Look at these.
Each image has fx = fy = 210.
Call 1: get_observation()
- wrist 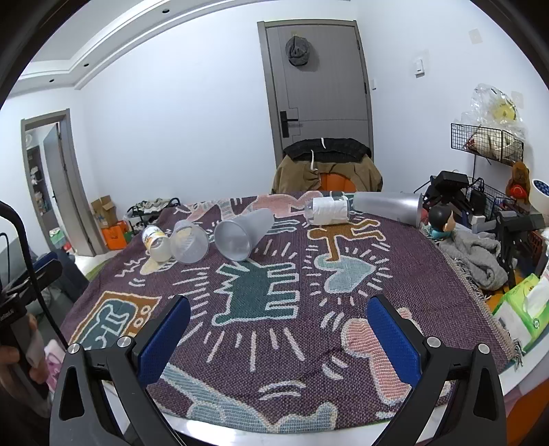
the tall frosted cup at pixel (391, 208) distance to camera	464 millimetres.
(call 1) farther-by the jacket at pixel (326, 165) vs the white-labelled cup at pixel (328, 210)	630 millimetres.
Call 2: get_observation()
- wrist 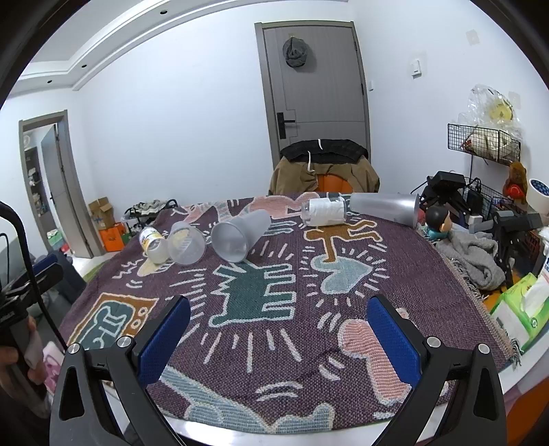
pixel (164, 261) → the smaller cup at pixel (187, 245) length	97 millimetres.
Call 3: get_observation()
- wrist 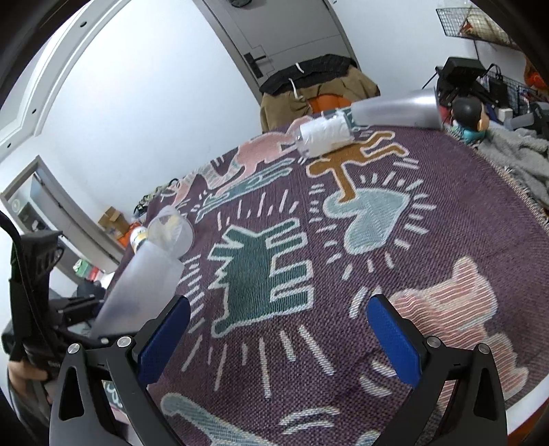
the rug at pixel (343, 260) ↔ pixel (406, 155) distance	208 millimetres.
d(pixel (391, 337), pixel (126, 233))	2879 millimetres.
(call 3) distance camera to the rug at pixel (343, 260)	207 millimetres.
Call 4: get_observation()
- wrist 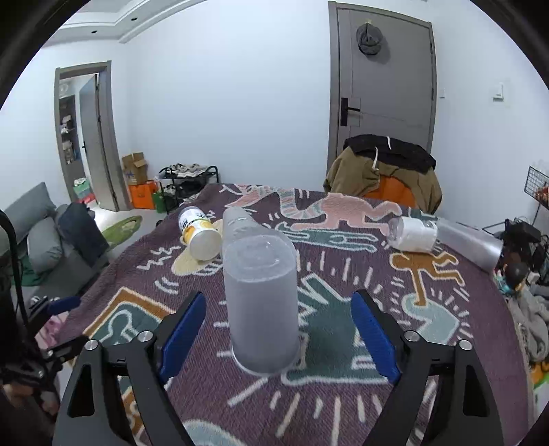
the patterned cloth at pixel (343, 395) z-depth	172 millimetres.
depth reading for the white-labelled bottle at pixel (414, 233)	345 millimetres.
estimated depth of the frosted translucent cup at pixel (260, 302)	142 millimetres.
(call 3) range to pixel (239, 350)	191 millimetres.
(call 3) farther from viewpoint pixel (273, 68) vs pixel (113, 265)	Pixel (113, 265).
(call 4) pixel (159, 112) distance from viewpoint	1687 millimetres.
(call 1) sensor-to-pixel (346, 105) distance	1479 millimetres.
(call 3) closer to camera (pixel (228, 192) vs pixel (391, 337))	Pixel (391, 337).
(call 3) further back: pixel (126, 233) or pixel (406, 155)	Pixel (126, 233).
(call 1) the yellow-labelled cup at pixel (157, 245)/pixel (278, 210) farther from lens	Pixel (278, 210).
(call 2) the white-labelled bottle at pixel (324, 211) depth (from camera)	476 millimetres.
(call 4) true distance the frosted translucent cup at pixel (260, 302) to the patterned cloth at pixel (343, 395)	153 millimetres.
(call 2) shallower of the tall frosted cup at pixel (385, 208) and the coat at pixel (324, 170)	The tall frosted cup.
